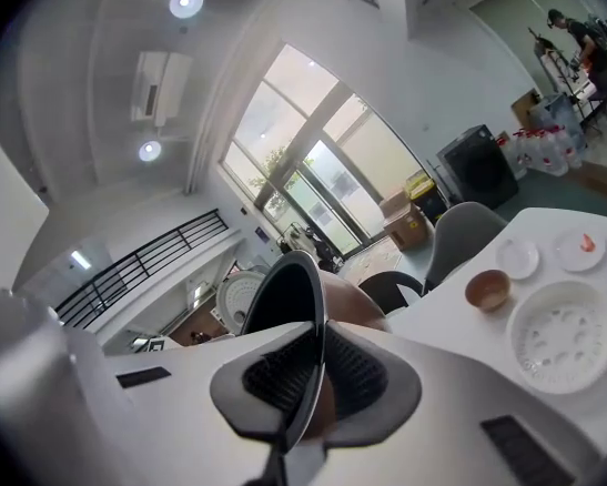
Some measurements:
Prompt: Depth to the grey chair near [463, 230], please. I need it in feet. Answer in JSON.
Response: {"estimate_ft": 2.1}

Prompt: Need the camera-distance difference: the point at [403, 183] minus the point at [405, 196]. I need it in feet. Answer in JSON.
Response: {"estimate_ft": 1.6}

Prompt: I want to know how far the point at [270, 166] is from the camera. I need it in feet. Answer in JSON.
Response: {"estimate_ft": 14.6}

